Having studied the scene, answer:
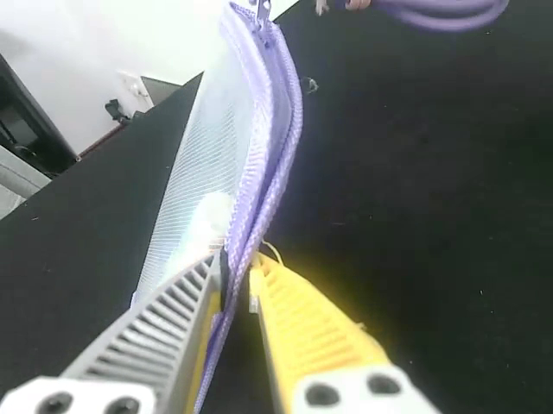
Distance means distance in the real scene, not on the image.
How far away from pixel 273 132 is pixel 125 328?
0.076 meters

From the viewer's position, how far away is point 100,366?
0.079 meters

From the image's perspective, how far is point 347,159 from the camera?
37.7 cm

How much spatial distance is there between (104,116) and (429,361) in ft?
5.209

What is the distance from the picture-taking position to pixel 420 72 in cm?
44.8

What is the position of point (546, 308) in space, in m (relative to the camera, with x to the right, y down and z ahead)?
(0.166, 0.064, 0.234)

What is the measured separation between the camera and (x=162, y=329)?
91 millimetres

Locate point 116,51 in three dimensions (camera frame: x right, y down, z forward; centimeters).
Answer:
(-49.4, -49.2, 129.1)

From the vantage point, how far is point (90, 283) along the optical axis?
347mm

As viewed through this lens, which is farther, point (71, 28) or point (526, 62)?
point (71, 28)

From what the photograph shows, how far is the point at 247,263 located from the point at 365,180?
0.803 feet

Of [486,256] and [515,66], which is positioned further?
[515,66]

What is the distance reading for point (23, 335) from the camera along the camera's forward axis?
32.5cm

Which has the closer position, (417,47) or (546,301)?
(546,301)

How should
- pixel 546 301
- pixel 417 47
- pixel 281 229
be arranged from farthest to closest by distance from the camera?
pixel 417 47
pixel 281 229
pixel 546 301

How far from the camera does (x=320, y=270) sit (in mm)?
296

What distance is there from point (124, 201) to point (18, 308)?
13.2cm

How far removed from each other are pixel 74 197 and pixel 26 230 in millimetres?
60

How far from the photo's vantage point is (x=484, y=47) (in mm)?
447

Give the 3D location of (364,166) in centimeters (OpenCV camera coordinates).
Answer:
(9.0, -3.2, 36.4)

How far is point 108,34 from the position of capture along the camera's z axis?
1253 mm

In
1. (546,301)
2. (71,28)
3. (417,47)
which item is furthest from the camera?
(71,28)

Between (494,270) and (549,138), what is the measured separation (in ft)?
0.481
